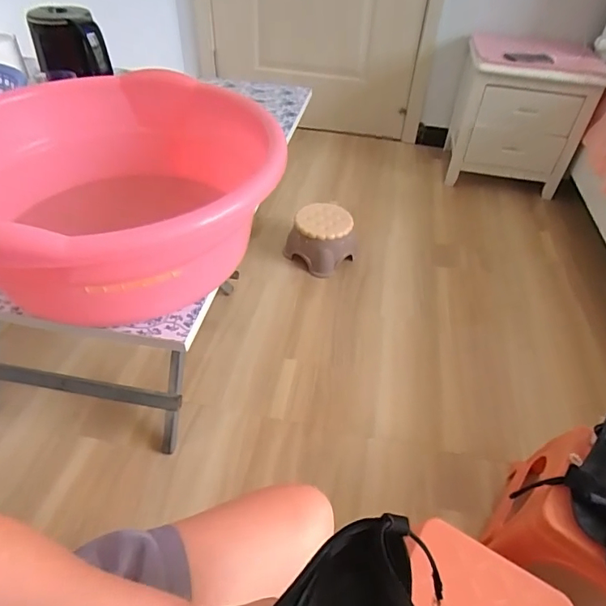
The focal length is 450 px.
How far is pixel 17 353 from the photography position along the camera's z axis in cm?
120.3

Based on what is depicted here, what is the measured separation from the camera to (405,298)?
1546 mm

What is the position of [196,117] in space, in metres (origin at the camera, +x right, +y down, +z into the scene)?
(-0.152, -0.264, 0.643)

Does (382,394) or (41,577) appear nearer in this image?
(41,577)

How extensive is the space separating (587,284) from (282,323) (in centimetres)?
105.9

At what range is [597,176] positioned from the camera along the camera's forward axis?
1555 millimetres

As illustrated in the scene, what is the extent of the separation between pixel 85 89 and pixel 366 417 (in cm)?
87.0

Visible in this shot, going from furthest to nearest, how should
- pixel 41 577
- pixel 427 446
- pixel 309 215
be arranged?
pixel 309 215
pixel 427 446
pixel 41 577

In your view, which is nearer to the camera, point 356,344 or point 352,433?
point 352,433

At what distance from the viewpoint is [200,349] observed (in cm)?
143.9

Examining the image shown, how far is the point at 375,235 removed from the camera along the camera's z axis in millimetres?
1617

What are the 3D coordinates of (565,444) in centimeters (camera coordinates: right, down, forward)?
(48.7, 26.2, 83.8)

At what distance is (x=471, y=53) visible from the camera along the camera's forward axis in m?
1.756

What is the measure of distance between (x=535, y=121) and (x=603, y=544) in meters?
1.483

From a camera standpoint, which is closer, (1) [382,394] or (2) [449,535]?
(2) [449,535]

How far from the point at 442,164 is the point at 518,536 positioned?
64.16 inches

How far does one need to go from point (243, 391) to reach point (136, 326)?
2.194 ft

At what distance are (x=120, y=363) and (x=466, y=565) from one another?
3.158ft

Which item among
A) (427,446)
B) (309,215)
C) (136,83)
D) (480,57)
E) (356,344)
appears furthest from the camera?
(480,57)

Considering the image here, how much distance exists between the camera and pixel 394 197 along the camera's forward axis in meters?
1.754

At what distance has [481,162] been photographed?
1.798m

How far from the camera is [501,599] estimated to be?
0.616 metres

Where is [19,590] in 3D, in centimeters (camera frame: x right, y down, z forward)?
(-15.6, 15.8, 25.8)
